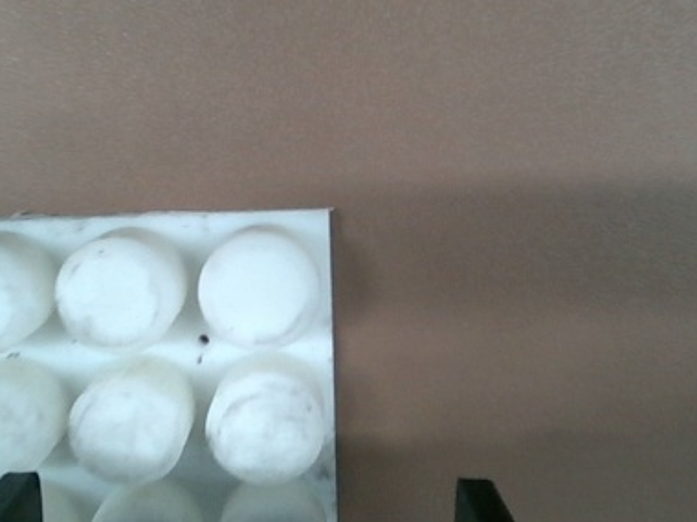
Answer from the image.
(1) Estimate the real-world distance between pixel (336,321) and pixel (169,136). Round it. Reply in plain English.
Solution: 6 cm or so.
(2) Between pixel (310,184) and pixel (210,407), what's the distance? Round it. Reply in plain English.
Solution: My estimate is 6 cm.
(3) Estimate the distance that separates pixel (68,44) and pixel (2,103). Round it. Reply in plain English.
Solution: Close to 2 cm.
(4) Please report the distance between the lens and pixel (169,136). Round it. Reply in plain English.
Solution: About 17 cm.
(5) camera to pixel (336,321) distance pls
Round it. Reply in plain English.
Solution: Somewhere near 18 cm.
